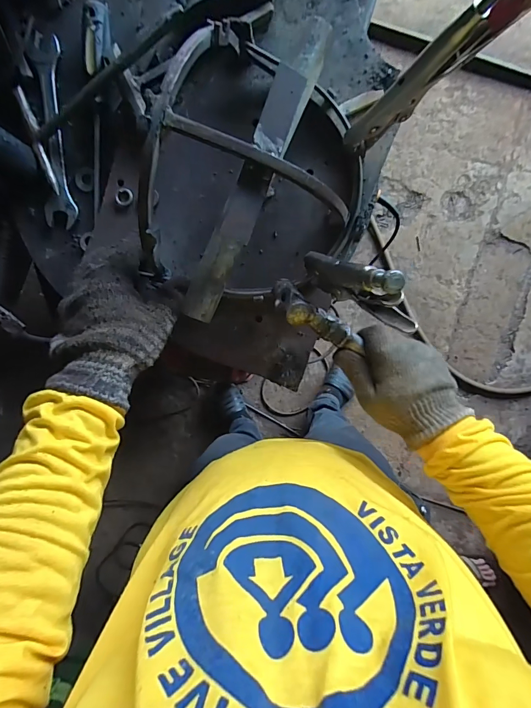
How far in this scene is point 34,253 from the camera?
452 mm

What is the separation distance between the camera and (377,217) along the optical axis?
3.780 feet

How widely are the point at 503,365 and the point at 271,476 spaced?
1200 millimetres

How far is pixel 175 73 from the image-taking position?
0.288 metres

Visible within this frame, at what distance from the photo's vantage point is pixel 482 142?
116.1 cm

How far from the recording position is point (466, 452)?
0.343 meters

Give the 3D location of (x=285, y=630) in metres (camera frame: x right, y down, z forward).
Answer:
(0.010, 0.143, 0.194)

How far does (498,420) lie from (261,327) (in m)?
1.150

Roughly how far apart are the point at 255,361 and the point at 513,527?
0.277 m

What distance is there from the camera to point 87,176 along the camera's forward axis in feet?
1.435

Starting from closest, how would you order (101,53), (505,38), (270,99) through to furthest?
(270,99)
(101,53)
(505,38)

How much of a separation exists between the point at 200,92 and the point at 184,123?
0.151 metres

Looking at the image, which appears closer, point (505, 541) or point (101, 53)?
point (505, 541)

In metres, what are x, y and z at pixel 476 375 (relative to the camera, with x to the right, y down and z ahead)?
(0.689, 0.071, 1.228)

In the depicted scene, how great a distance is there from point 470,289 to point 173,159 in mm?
1105

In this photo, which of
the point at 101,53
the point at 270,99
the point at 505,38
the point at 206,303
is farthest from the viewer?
the point at 505,38

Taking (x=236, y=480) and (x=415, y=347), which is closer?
(x=236, y=480)

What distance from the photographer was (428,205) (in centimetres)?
119.2

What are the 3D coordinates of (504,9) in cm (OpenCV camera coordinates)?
(14.5, -21.0, 22.9)

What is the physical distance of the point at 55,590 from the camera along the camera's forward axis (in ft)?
0.874

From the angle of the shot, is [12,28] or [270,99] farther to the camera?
[12,28]

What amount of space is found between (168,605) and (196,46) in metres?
0.395

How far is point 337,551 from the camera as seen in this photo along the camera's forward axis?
0.787 feet
